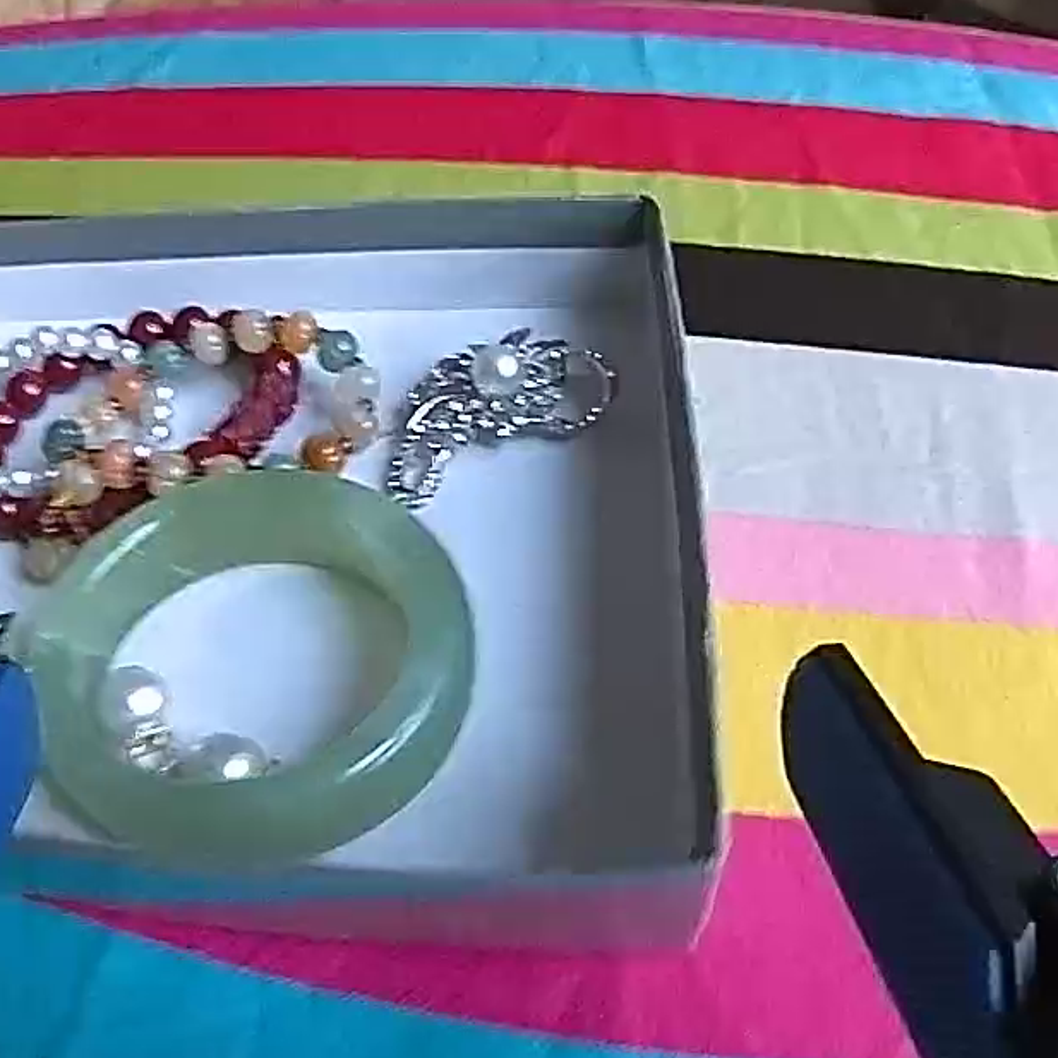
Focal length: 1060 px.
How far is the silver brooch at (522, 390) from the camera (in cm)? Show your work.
Real size ≈ 5.4 cm
Endpoints: (390, 451), (602, 355)
Size in the image = √((602 − 390)² + (451 − 355)²) = 233 px
Distance from the camera = focal length × real size ÷ size in the image = 1060 × 5.4 ÷ 233 = 24.6 cm
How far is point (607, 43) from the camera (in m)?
0.43
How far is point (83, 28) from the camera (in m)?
0.53
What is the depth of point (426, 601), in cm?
17.6
